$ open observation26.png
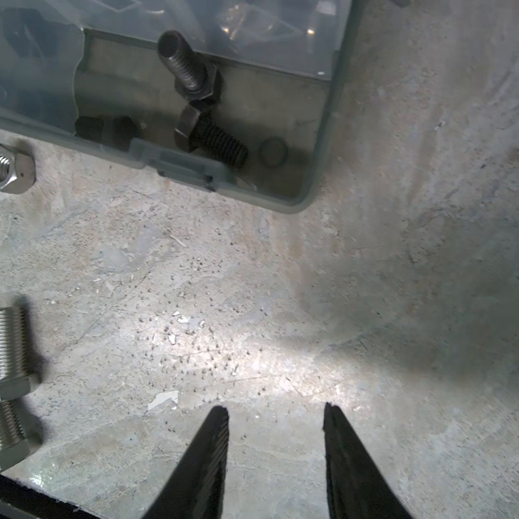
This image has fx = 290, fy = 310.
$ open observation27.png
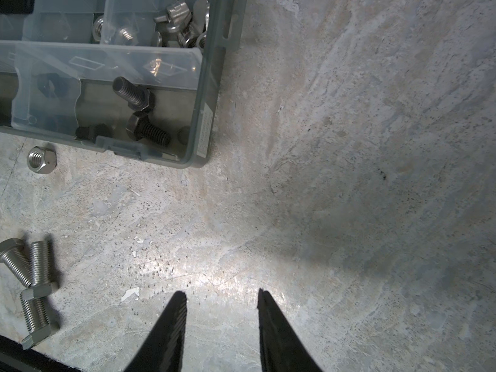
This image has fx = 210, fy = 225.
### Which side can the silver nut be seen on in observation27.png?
Left

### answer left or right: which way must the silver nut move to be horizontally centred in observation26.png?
Right

